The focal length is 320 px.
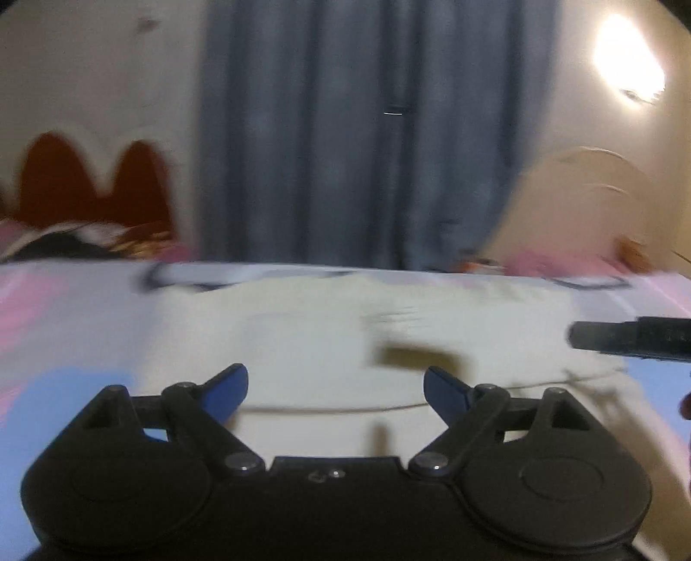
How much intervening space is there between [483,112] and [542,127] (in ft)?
1.211

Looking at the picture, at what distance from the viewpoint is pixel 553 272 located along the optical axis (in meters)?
1.280

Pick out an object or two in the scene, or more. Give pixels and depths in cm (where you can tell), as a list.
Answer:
- cream garment (324,337)
- patterned bed sheet (65,328)
- grey-blue curtain (346,151): 110.0 cm

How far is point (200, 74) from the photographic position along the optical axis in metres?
0.933

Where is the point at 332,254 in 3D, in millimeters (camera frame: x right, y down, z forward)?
(-23, -158, 1267)

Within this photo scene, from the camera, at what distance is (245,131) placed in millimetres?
990

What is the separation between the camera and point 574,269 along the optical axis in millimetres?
1307

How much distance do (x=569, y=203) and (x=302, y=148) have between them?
1346 millimetres

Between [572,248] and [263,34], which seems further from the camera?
[572,248]

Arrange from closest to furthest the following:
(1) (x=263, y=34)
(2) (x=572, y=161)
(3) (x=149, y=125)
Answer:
(1) (x=263, y=34)
(3) (x=149, y=125)
(2) (x=572, y=161)

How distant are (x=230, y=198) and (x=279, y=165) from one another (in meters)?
0.221

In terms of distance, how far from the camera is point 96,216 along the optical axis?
1020 mm

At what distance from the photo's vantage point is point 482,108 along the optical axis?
3.377 feet

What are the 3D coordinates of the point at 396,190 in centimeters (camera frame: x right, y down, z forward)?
(22.5, -40.3, 118.5)

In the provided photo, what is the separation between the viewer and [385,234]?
1258 millimetres

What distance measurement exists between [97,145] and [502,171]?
1.691 metres

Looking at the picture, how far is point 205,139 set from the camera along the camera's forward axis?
1.013 m

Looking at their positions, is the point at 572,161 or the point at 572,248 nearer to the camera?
the point at 572,161
